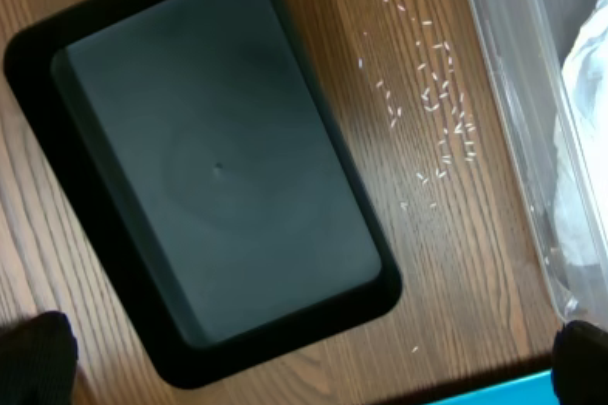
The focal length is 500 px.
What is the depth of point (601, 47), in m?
0.33
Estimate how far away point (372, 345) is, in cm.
39.3
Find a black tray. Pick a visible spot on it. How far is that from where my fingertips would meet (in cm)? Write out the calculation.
Where the fingertips would meet: at (312, 341), depth ≈ 9.5 cm
Black tray: at (163, 82), depth ≈ 36.2 cm
Ahead = object depth - fingertip depth = 36.2 - 9.5 = 26.7 cm
Right of the fingertips ≈ -11.0 cm
Down from the fingertips ≈ -9.2 cm
Straight-line distance = sqrt(ahead^2 + right^2 + down^2) = sqrt(26.7^2 + (-11.0)^2 + (-9.2)^2) = 30.3 cm
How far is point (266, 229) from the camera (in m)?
0.38
